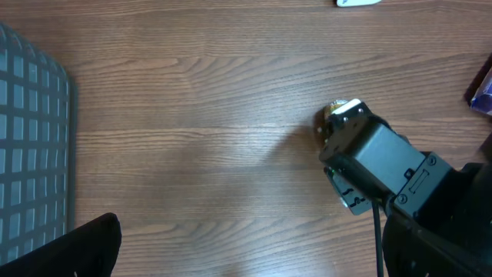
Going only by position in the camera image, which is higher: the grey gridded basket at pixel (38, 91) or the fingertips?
The grey gridded basket at pixel (38, 91) is higher in the camera image.
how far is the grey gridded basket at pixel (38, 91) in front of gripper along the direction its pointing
The grey gridded basket at pixel (38, 91): 25.1 centimetres.
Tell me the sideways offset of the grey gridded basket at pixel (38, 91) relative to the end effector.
27.6 centimetres to the left.
